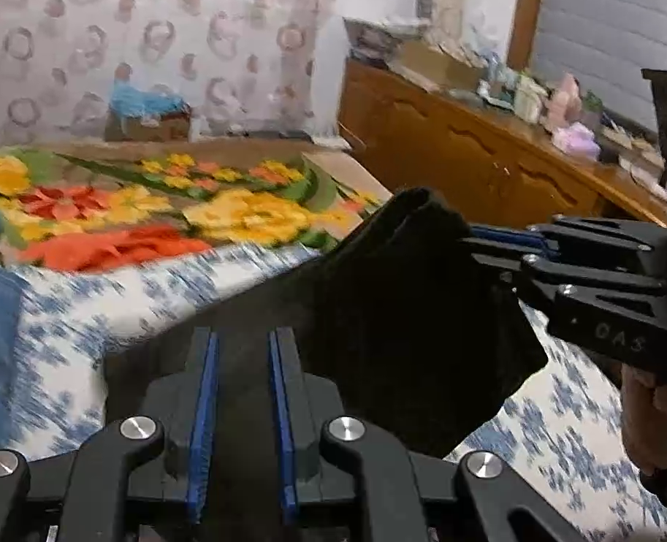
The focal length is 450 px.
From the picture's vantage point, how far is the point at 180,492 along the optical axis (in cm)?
6.2

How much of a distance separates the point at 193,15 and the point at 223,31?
0.533ft

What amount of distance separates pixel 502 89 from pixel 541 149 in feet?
1.870

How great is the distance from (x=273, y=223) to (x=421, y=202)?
90.4 centimetres

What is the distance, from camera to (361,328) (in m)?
0.171

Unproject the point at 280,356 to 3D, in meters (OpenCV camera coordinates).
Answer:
(-0.011, 0.019, 0.098)

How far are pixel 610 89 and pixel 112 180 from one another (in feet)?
6.037

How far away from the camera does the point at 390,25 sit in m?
1.917

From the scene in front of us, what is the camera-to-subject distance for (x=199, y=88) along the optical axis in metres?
1.889

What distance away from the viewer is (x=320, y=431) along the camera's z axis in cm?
7.8

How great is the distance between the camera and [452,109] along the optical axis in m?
1.660

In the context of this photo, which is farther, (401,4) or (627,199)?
(401,4)

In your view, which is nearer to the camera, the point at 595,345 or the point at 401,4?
the point at 595,345

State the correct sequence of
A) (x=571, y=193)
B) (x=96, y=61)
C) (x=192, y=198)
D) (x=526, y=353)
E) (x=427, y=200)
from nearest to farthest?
(x=427, y=200), (x=526, y=353), (x=192, y=198), (x=571, y=193), (x=96, y=61)

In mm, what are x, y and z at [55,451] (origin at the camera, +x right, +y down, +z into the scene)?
(-166, 119, 227)

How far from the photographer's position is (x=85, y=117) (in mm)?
1702

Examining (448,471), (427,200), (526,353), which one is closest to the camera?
(448,471)

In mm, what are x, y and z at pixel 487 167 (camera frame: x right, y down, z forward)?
(576, -361, 1561)

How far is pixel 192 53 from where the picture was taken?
179.1 cm

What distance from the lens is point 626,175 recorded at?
136.2 centimetres

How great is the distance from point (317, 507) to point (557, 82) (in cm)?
208.3

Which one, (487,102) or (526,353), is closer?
(526,353)

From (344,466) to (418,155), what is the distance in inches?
75.25
